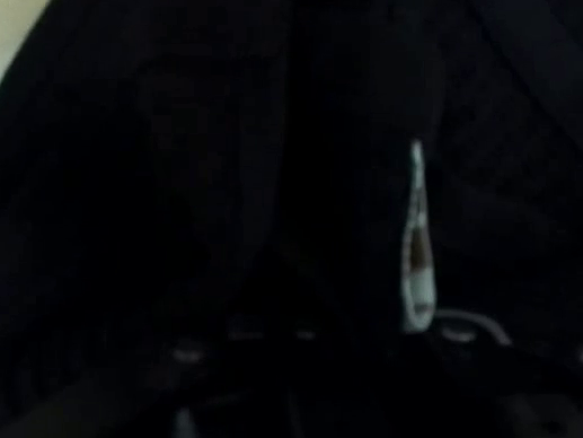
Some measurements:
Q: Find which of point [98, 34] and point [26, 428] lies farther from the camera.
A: Point [98, 34].
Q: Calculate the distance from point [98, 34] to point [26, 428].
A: 10 centimetres.
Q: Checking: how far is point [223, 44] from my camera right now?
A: 14 centimetres.
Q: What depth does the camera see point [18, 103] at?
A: 17 centimetres.
